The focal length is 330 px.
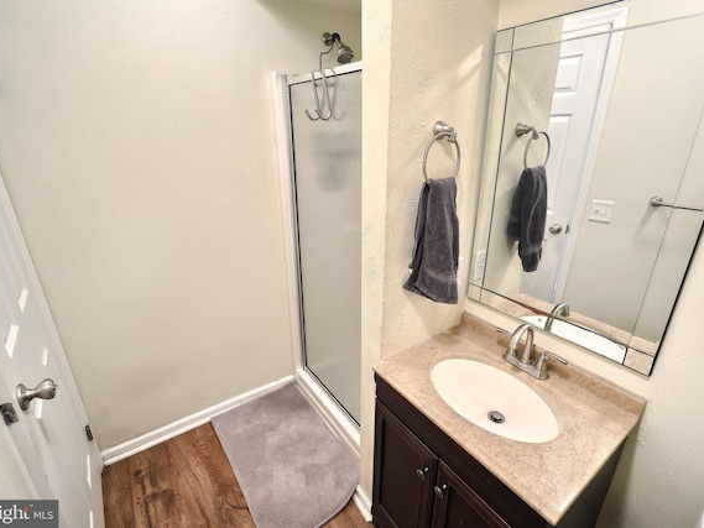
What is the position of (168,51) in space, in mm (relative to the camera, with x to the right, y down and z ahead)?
(-730, -854, 1354)

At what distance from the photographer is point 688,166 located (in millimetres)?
750

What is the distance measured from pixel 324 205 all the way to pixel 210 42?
82cm

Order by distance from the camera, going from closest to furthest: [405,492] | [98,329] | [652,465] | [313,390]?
1. [652,465]
2. [405,492]
3. [98,329]
4. [313,390]

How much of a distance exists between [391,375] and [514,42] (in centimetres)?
114

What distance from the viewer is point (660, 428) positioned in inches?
33.8

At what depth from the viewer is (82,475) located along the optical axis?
1285mm

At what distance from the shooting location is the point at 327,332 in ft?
5.95

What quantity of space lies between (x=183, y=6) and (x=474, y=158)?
1.30 metres

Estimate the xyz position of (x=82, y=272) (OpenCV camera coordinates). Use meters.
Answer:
(-1.11, 0.04, 1.42)

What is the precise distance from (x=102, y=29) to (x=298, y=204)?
0.98 metres

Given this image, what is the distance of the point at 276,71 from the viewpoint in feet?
5.18

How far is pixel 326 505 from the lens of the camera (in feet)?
4.87

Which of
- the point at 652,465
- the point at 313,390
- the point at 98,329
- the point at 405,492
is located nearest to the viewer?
the point at 652,465

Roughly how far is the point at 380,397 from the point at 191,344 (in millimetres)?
1120

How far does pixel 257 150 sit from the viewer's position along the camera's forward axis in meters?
1.64

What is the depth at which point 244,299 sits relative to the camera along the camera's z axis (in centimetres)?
185

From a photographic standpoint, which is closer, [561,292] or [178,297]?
[561,292]

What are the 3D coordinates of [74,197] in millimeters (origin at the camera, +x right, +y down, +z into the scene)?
(-1073, -261, 1334)

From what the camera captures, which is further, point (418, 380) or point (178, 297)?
point (178, 297)

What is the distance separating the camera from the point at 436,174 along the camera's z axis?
1054 millimetres

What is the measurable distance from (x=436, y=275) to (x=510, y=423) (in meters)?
0.52

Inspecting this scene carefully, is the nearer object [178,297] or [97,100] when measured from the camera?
[97,100]
